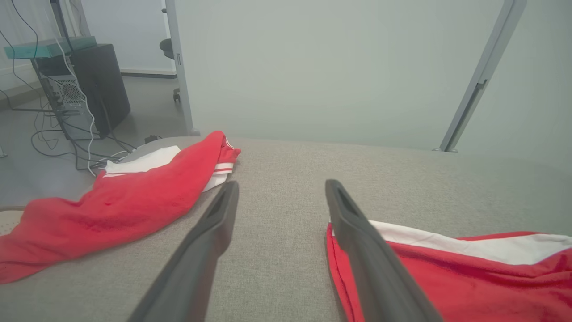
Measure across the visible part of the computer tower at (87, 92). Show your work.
True size ≈ 46.4 cm
Opposite edges: (50, 103), (123, 83)
Size in pixels = √((123 - 50)² + (103 - 83)²) = 76 px
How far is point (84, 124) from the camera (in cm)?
117.8
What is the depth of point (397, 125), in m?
0.813
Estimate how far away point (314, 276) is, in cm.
24.3
